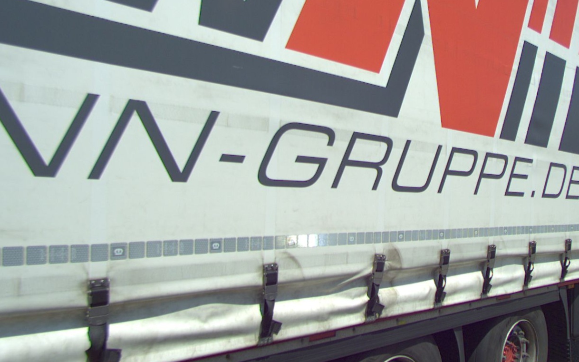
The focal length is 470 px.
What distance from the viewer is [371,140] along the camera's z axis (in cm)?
188

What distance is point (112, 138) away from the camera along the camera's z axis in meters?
1.50

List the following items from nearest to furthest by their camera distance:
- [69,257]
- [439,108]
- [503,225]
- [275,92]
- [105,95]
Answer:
1. [105,95]
2. [69,257]
3. [275,92]
4. [439,108]
5. [503,225]

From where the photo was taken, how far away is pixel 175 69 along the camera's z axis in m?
1.55

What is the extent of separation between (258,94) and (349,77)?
402 mm

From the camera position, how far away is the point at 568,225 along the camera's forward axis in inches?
129

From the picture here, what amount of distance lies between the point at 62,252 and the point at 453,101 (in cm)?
197

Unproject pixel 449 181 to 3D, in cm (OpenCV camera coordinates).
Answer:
(86, 0, 245)

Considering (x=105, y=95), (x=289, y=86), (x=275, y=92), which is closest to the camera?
(x=105, y=95)

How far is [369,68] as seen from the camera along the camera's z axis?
1.85 m

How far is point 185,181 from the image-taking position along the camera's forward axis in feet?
5.33

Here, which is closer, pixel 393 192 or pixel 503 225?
pixel 393 192

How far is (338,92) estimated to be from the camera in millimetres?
1800

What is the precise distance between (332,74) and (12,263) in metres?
1.17

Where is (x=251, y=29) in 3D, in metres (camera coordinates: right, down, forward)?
(-0.12, -0.48, 1.60)

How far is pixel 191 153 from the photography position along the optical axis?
5.43ft

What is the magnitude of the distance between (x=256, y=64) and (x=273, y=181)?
1.45ft

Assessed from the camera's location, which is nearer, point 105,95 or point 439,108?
point 105,95

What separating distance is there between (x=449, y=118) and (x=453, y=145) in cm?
15

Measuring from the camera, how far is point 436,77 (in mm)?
2122

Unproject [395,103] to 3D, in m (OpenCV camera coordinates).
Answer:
(0.44, -0.31, 1.95)

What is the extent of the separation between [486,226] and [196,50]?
1.93 m
